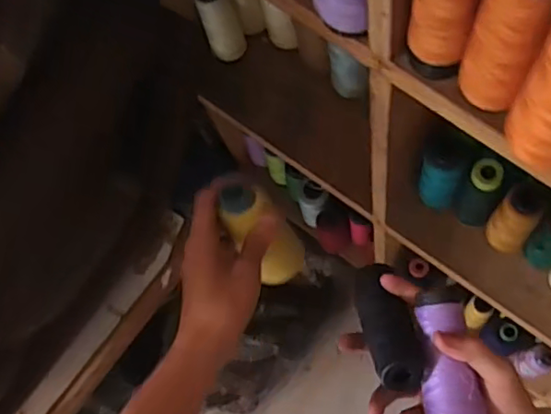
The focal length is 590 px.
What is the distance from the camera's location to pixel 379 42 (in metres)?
0.390

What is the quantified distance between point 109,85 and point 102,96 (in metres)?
0.012

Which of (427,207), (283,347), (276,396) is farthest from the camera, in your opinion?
(276,396)

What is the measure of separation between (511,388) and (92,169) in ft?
1.225

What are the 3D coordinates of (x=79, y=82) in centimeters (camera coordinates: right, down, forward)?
(-14.3, -9.1, 50.4)

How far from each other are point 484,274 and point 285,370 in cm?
62.4

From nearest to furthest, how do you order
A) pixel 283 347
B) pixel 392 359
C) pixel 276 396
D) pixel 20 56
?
pixel 392 359, pixel 20 56, pixel 283 347, pixel 276 396

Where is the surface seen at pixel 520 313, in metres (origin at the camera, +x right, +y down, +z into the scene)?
(0.284, 0.122, 0.636)

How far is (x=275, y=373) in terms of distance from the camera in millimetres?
1160

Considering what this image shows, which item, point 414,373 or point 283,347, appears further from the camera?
point 283,347

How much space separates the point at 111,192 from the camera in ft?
1.796

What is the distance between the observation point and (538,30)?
293mm

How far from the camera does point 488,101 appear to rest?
1.190ft

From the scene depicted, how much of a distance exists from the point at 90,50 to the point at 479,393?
39.5 centimetres

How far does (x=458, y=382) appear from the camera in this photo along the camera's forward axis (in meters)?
0.375

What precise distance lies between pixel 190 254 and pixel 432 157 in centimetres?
28.7

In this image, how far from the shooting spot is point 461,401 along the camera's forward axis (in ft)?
1.221

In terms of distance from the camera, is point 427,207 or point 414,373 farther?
point 427,207

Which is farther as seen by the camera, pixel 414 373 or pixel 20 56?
pixel 20 56

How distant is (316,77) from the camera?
0.759m

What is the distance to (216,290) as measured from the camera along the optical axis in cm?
43.9

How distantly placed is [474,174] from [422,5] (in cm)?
27.7

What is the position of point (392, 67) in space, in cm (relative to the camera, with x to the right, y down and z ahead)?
(8.3, -9.3, 41.0)
